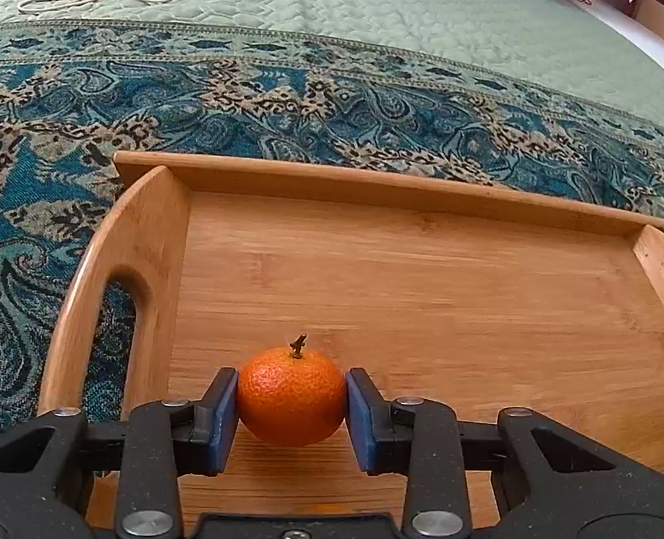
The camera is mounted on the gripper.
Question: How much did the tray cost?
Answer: I can't tell the tray's price from the photo.

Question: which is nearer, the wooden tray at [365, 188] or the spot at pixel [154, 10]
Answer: the wooden tray at [365, 188]

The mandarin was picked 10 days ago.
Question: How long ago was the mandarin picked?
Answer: 10 days ago

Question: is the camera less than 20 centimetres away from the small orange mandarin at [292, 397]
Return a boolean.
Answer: true

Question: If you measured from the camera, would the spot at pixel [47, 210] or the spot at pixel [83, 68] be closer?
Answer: the spot at pixel [47, 210]

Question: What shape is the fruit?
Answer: The fruit is round and slightly flattened.

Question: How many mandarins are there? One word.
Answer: One

